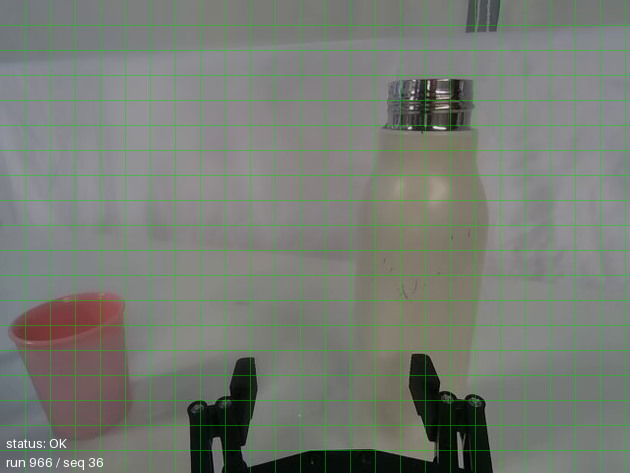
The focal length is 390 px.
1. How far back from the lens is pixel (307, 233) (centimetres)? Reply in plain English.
As far as I can tell, pixel (307, 233) is 64.7 cm from the camera.
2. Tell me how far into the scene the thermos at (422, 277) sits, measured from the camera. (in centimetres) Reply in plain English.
Along the camera's viewing axis, the thermos at (422, 277) is 18.8 cm out.
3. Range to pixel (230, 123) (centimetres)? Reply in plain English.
The depth at pixel (230, 123) is 63.2 cm.
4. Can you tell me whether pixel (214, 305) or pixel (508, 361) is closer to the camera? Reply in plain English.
From the camera's viewpoint, the closer of pixel (214, 305) and pixel (508, 361) is pixel (508, 361).
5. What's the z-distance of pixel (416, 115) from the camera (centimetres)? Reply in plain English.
In this image, the depth of pixel (416, 115) is roughly 17.9 cm.
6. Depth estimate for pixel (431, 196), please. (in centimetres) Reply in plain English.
Pixel (431, 196) is at a depth of 18.0 cm.
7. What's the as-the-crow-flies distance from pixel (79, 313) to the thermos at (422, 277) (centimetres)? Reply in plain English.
From pixel (79, 313) to the thermos at (422, 277) it is 25.4 cm.
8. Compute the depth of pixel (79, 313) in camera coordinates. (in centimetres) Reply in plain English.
The camera sees pixel (79, 313) at a depth of 28.9 cm.
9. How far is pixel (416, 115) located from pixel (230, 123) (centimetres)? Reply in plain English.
A straight line from pixel (416, 115) to pixel (230, 123) would be 51.0 cm long.
